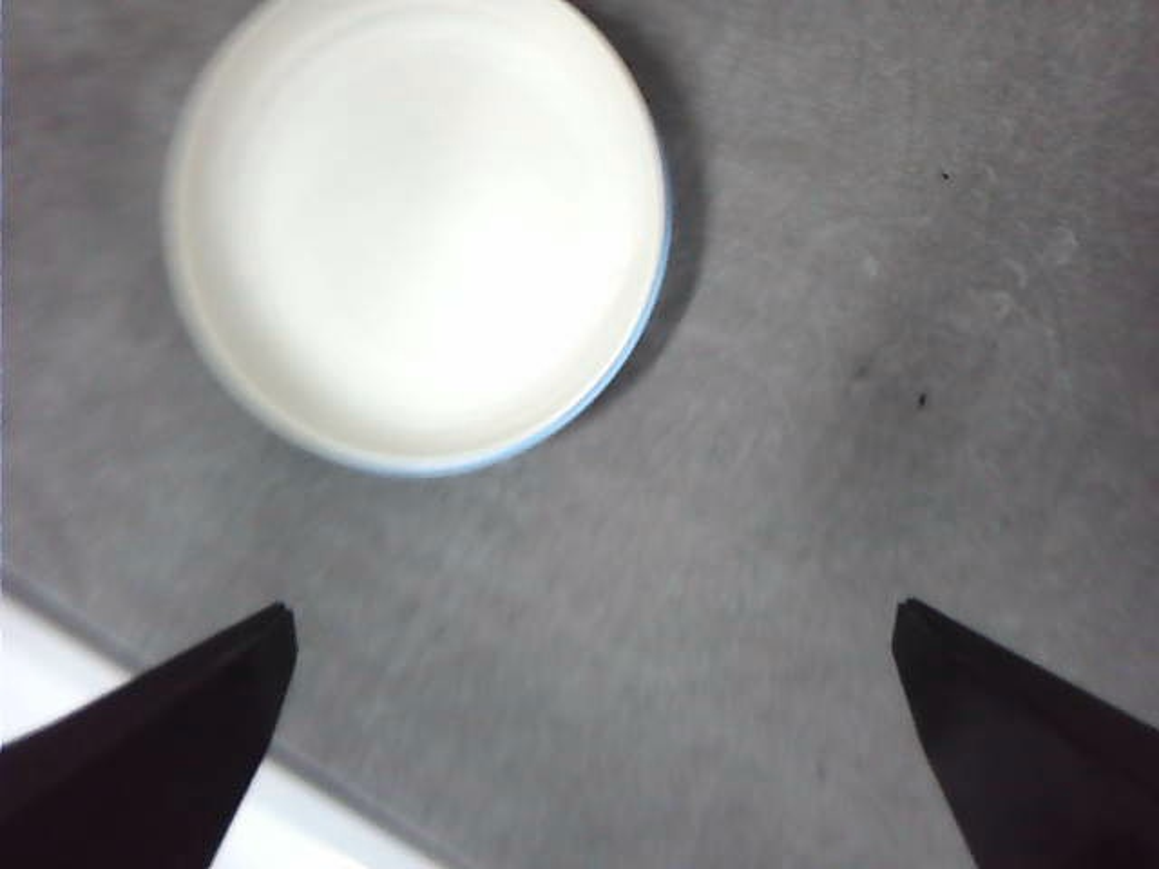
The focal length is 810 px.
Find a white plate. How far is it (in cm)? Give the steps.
Position in the image: (417, 194)
Opposite edges: (167, 237), (667, 237)
Size in pixels = 667 - 167 = 500 px
Physical size ~ 21.3 cm
Depth = focal length * physical size / size in pixels = 810 * 21.3 / 500 = 34.5 cm
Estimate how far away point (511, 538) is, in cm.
34.1
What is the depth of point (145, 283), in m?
0.383
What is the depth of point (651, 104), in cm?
33.9
